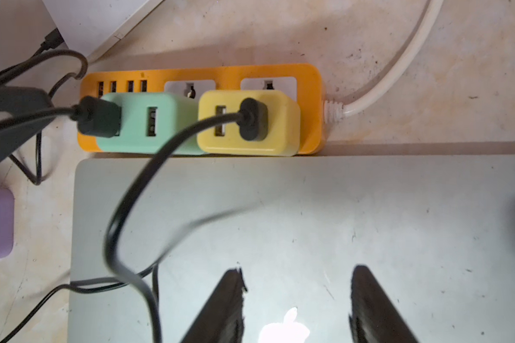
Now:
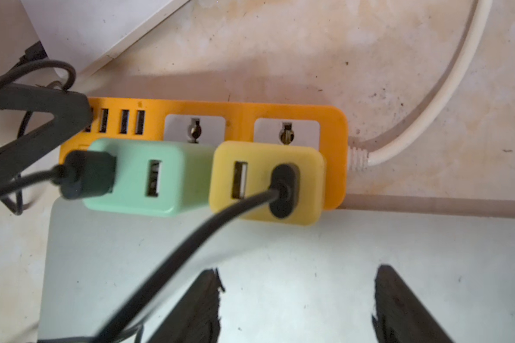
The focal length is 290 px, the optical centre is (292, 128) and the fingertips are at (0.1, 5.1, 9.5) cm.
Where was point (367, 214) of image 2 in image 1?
[344, 159]
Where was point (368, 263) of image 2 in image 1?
[346, 203]
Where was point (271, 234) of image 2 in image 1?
[261, 181]
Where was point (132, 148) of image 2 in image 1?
[133, 98]
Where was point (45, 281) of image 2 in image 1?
[73, 235]
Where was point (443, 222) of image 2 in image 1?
[412, 161]
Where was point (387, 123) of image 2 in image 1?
[363, 80]
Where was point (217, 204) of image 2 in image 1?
[204, 142]
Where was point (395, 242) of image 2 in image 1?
[370, 182]
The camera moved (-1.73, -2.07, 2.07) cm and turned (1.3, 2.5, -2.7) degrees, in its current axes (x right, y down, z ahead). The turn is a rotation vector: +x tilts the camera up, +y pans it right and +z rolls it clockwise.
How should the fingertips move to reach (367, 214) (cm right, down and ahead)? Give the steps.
Match in image 1: (344, 159)
Lens distortion: small
Without the rotation = (344, 159) rotated by (-1.3, -2.5, 2.7) degrees = (330, 168)
Disparity in y = 168 − 214 = -46 px
Pixels from centre = 168 − 128 = 40 px
Depth = (focal length × move down − pixels from centre × move ahead) / disparity = (290 × (-2.07) − 40 × 2.07) / (-46) = (-600.3 − 82.8) / (-46) = -683.1 / (-46) = 14.8 cm
Right of the camera ≈ 3.8 cm
Down from the camera ≈ 4.1 cm
Offset = (right, down, depth) − fingertips = (3.8, 4.1, 14.8) − (0.1, 5.1, 9.5) = (3.7, -1.0, 5.3) cm
Between the fingers? no
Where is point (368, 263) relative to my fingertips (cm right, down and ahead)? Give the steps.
Match in image 1: (346, 203)
Lens distortion: small
Without the rotation = (346, 203) rotated by (-1.3, -2.5, 2.7) degrees = (330, 212)
Disparity in y = 212 − 263 = -51 px
Pixels from centre = 212 − 128 = 84 px
Depth = (focal length × move down − pixels from centre × move ahead) / disparity = (290 × (-2.07) − 84 × 2.07) / (-51) = (-600.3 − 173.88) / (-51) = -774.18 / (-51) = 15.2 cm
Right of the camera ≈ 4.0 cm
Down from the camera ≈ 6.6 cm
Offset = (right, down, depth) − fingertips = (4.0, 6.6, 15.2) − (0.1, 5.1, 9.5) = (3.9, 1.5, 5.7) cm
Between the fingers? no
